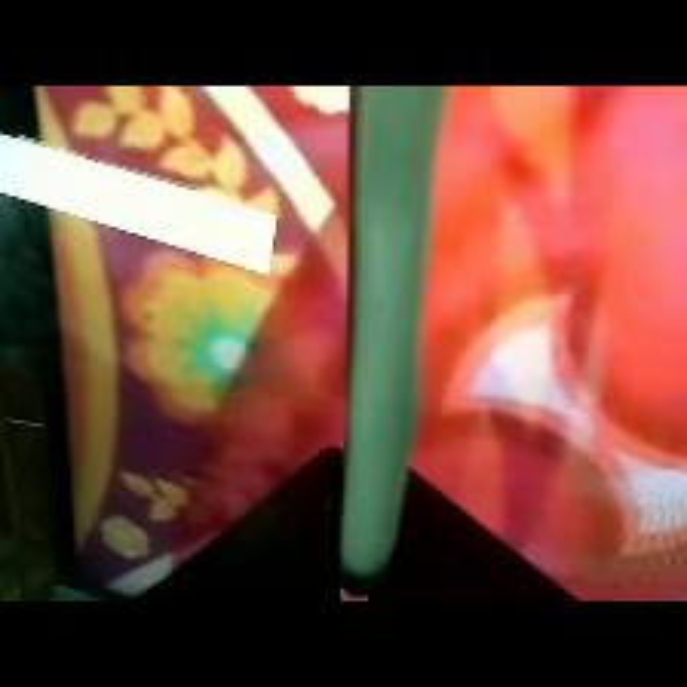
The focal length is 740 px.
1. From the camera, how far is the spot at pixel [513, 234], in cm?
15.8 centimeters
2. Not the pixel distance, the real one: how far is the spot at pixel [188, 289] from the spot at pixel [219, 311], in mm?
9 millimeters
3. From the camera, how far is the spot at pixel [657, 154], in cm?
14.4 centimeters
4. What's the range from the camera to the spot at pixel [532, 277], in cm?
16.1 centimeters
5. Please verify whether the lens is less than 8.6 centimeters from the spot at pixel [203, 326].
no
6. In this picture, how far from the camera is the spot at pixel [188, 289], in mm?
185 millimeters
